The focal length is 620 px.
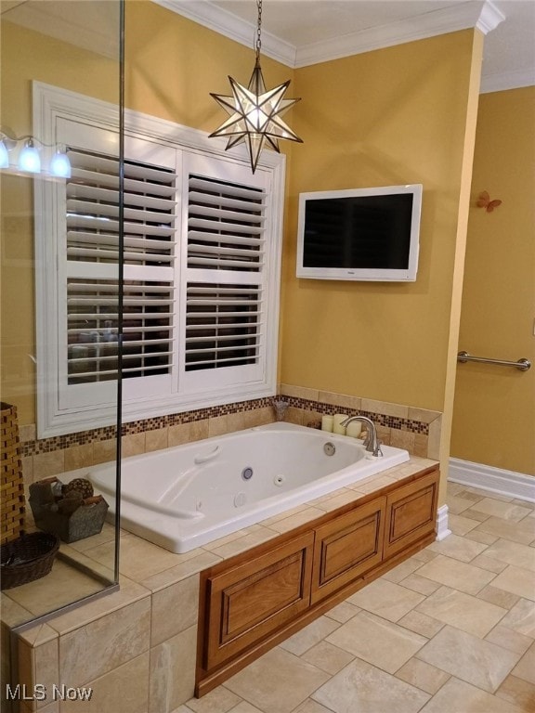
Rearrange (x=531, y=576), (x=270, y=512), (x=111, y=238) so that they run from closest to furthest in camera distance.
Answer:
1. (x=111, y=238)
2. (x=270, y=512)
3. (x=531, y=576)

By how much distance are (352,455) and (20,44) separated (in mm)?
2563

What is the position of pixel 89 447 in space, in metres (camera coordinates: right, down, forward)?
(-0.62, 0.32, 2.15)

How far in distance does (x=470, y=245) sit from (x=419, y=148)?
1227 mm

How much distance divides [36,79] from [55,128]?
172mm

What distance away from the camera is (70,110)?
221 cm

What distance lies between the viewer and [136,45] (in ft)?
10.00

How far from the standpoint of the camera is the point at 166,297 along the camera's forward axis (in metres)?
3.37

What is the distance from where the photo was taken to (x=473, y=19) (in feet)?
10.7

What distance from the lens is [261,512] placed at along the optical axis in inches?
103

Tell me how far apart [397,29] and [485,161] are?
4.23ft

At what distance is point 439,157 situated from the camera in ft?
11.3

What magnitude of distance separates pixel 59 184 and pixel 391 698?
220 centimetres

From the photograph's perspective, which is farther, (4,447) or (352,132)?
(352,132)

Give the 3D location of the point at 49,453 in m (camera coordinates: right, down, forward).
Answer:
(-0.77, 0.34, 2.19)

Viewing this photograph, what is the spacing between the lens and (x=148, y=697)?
206 centimetres

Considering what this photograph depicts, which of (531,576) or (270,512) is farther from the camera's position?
(531,576)

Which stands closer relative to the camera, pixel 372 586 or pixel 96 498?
pixel 96 498

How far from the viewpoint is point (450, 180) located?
3.42 metres

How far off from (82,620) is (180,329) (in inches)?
72.6

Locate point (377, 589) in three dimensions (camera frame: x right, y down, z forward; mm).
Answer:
(547, 1156, 3062)

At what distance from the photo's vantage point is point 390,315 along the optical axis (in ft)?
12.2

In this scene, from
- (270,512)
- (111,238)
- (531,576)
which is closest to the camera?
(111,238)
